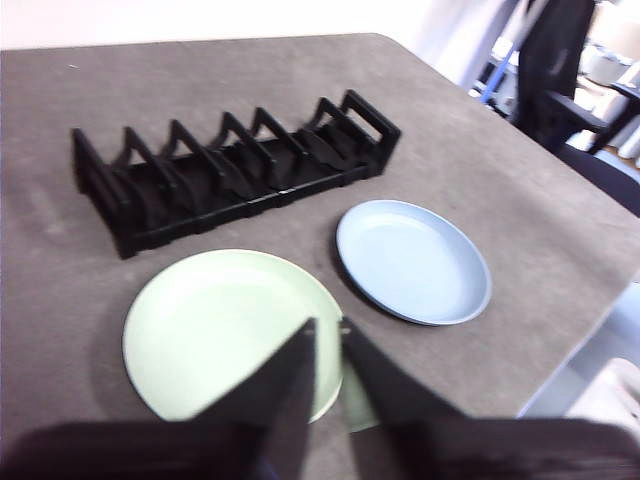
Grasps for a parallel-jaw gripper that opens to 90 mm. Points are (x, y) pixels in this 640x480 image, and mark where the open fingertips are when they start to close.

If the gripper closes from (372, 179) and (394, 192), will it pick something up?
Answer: No

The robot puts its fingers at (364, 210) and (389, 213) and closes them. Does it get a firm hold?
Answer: No

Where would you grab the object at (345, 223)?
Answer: [[336, 215], [361, 231]]

